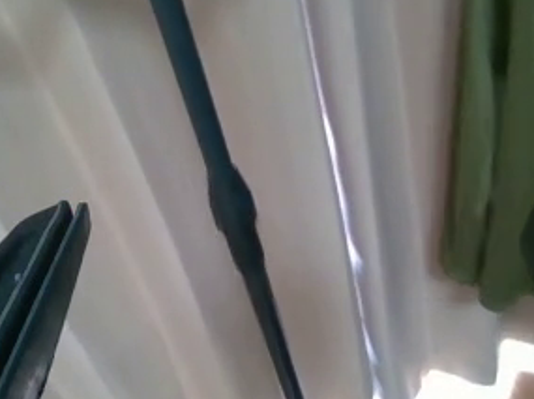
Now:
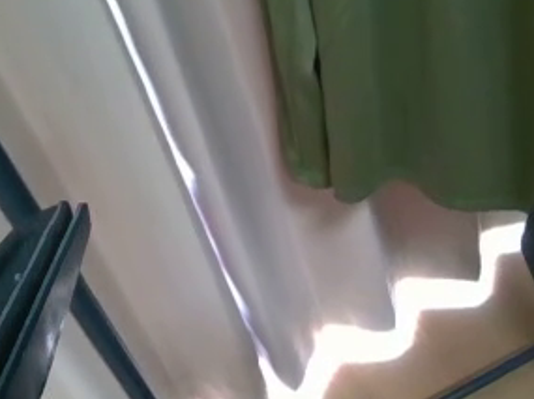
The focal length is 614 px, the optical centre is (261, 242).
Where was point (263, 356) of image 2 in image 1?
[377, 391]
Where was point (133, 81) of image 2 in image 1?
[336, 194]
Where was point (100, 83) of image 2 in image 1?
[311, 194]
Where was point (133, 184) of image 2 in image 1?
[315, 263]
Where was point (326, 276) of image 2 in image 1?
[447, 341]
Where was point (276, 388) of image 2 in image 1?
out of view
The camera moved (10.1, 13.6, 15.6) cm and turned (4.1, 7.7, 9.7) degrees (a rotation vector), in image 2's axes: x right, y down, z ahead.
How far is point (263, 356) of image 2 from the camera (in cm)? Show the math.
In image 1: (377, 391)
Lens distortion: small
Corrected for the turn = (377, 391) rotated by (-4.1, -7.7, -9.7) degrees = (322, 420)
Shift in y = 420 - 356 = 64 px
Pixels from centre = 420 - 242 = 178 px
Depth = (focal length * move down - pixels from centre * move ahead) / shift = (614 * 13.6 - 178 * 15.6) / 64 = (8350.4 - 2776.8) / 64 = 5573.6 / 64 = 87.1 cm
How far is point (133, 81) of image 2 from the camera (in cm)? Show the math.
In image 1: (336, 194)
Lens distortion: small
Corrected for the turn = (336, 194) rotated by (-4.1, -7.7, -9.7) degrees = (248, 233)
Shift in y = 233 - 81 = 152 px
Pixels from centre = 233 - 242 = -9 px
Depth = (focal length * move down - pixels from centre * move ahead) / shift = (614 * 13.6 - (-9) * 15.6) / 152 = (8350.4 - (-140.4)) / 152 = 8490.8 / 152 = 55.9 cm
